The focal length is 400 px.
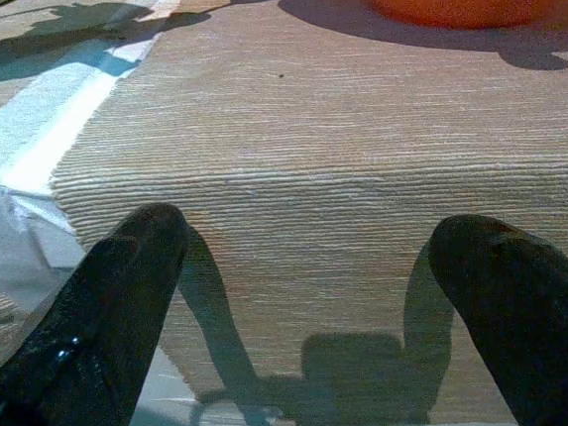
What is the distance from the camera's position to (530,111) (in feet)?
0.400

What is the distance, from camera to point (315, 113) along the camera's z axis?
5.01 inches

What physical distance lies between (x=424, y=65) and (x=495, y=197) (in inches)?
2.79

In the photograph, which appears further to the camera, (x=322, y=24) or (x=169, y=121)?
(x=322, y=24)

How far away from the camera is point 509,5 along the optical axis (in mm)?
163

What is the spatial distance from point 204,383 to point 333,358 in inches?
2.83

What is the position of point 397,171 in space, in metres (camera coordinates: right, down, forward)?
(0.029, -0.011, 0.104)

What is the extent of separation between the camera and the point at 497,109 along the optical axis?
0.405ft

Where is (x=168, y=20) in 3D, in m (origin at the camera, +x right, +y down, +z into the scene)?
(-0.066, -0.110, 0.223)

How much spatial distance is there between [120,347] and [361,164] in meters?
0.071

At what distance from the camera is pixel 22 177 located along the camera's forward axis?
0.110m

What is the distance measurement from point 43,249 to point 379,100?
0.115 meters

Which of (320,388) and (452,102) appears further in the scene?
(320,388)

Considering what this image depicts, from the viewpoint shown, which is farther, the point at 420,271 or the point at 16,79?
the point at 16,79

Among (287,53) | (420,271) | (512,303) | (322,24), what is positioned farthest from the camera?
(322,24)

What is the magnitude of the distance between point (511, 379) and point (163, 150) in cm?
10.1

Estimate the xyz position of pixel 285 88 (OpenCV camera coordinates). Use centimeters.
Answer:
(0.1, -4.5, 14.3)

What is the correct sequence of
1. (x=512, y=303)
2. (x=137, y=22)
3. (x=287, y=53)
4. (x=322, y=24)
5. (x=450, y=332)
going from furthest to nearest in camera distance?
(x=137, y=22) → (x=322, y=24) → (x=287, y=53) → (x=450, y=332) → (x=512, y=303)

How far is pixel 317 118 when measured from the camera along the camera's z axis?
0.410 feet

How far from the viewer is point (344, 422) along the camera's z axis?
0.223 m

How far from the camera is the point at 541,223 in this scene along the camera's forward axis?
11.0 centimetres

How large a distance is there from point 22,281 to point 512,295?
0.454 ft

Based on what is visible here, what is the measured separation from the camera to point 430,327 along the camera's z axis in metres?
0.146
